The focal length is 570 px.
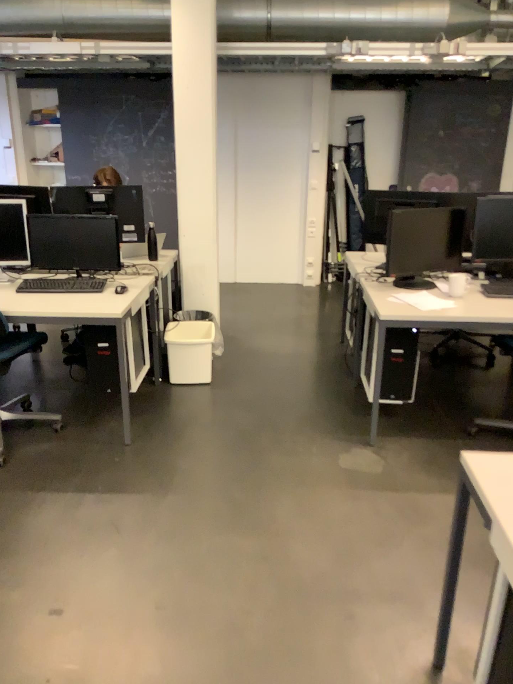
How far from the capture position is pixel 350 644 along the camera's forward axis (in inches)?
71.6

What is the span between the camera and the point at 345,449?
9.75 ft

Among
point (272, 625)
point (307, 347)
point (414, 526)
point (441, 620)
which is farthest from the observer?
point (307, 347)

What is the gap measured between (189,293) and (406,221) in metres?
1.78

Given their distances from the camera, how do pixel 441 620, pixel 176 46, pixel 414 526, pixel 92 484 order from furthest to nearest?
pixel 176 46, pixel 92 484, pixel 414 526, pixel 441 620

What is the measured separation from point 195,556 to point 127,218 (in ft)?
7.45

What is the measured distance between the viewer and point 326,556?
7.24ft

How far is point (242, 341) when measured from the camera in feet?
14.9

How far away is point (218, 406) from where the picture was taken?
11.3 ft

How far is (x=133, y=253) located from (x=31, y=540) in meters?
2.35

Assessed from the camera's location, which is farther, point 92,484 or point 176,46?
point 176,46

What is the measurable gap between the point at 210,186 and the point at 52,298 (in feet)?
5.51

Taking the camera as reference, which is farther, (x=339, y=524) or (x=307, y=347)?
(x=307, y=347)

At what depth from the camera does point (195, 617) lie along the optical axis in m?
1.91

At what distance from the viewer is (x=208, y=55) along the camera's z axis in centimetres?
387

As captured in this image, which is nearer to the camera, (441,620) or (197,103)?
(441,620)

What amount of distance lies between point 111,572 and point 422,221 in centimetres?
239

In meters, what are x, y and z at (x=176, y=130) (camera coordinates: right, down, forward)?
(-0.56, -1.47, 3.93)

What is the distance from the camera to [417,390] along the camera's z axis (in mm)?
3628

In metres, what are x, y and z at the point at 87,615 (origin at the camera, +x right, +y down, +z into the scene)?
(-0.57, 0.92, 1.91)

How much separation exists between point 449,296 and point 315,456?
1.12 metres

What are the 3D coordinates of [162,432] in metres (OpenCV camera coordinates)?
(-0.51, 0.50, 3.12)

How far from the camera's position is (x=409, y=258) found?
3199 millimetres
